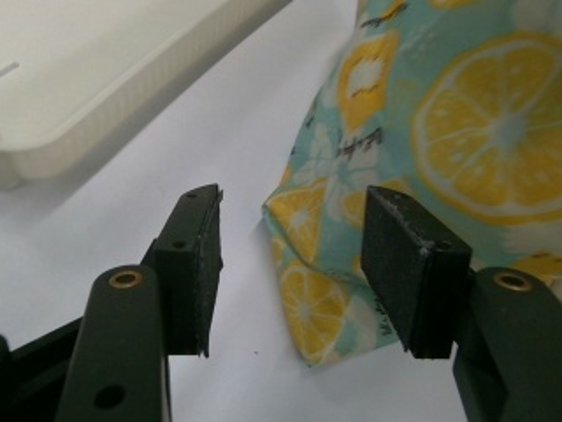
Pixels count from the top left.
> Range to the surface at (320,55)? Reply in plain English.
From where the picture was taken, the surface at (320,55) is about 12.3in away.
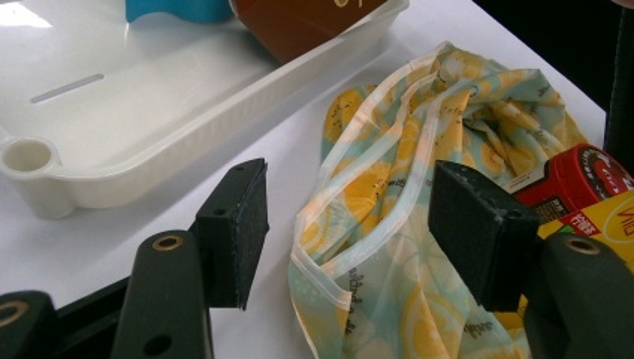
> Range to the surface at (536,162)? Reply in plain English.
From where the picture was taken, the surface at (536,162) is about 10.7in away.
